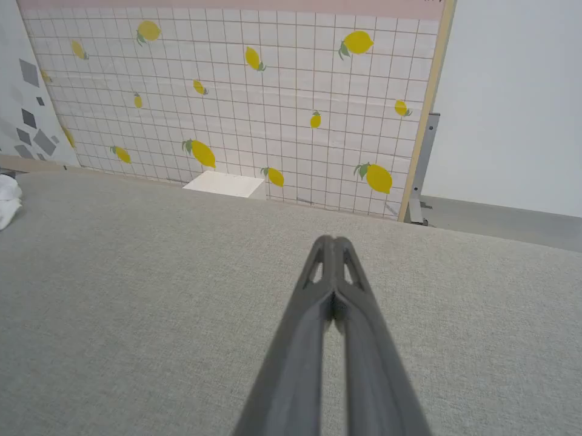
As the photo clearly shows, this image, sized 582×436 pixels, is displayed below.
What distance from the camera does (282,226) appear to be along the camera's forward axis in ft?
1.30

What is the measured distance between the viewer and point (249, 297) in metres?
0.29

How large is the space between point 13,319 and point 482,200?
1183 mm

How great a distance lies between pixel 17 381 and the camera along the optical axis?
229mm

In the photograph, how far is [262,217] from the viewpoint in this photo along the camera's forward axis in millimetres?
417

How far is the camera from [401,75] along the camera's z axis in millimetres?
727

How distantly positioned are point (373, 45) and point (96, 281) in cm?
75.0

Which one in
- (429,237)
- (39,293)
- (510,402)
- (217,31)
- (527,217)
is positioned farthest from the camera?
(527,217)

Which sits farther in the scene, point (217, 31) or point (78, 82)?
point (78, 82)

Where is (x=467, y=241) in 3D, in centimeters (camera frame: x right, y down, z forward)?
(23.6, 3.2, 37.4)

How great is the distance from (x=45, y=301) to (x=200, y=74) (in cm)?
78.2

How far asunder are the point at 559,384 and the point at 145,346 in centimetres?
32.8

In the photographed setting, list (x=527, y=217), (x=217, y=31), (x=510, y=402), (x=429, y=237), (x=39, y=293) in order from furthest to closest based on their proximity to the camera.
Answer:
(x=527, y=217) → (x=217, y=31) → (x=429, y=237) → (x=39, y=293) → (x=510, y=402)

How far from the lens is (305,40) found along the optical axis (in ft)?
2.49

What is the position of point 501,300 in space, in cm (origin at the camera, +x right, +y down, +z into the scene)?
(21.4, 8.4, 28.1)

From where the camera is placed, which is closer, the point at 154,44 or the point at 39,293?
the point at 39,293

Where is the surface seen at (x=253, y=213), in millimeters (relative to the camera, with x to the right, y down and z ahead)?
(-51, -6, 426)

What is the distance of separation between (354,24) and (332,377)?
778 millimetres

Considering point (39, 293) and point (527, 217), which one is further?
point (527, 217)

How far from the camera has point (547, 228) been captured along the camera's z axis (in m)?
0.97

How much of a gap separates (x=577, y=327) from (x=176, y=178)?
3.756ft

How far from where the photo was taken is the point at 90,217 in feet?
1.37

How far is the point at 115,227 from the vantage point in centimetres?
39.4
